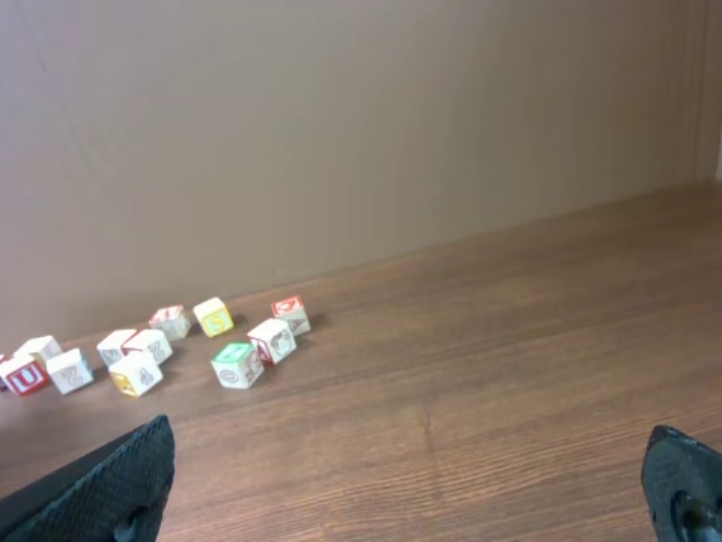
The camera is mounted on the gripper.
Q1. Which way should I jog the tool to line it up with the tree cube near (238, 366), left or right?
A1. Left, as far as I can tell.

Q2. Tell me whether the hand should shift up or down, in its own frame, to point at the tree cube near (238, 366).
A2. Shift down.

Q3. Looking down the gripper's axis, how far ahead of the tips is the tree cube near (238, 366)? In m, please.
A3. 0.282 metres from the fingertips.

